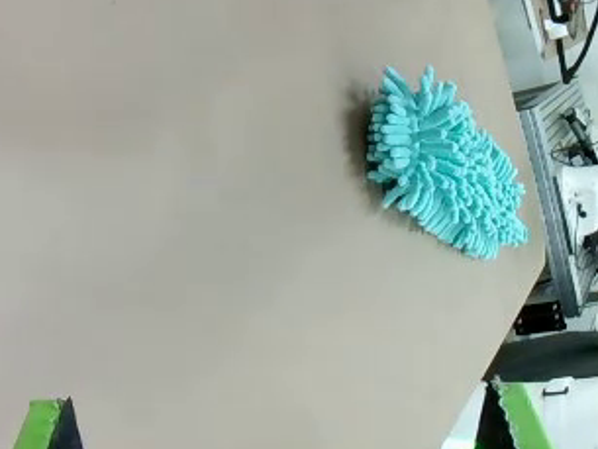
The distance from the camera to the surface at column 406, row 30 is 651 mm.
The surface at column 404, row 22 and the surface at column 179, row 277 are 408 mm apart.
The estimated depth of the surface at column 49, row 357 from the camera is 269 mm.
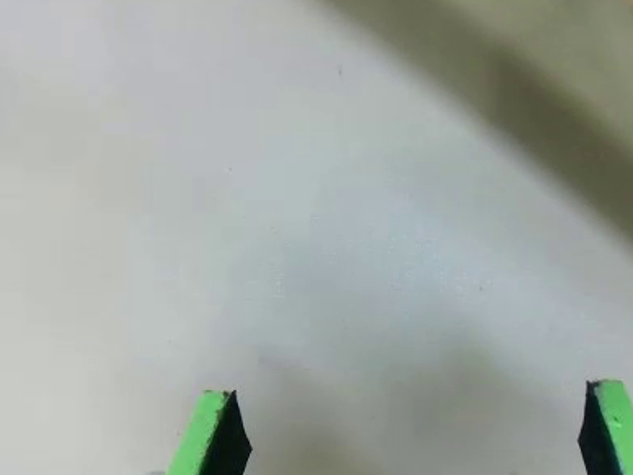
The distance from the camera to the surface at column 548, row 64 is 245 mm.
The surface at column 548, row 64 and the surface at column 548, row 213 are 69 mm apart.
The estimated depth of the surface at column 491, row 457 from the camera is 232 mm.
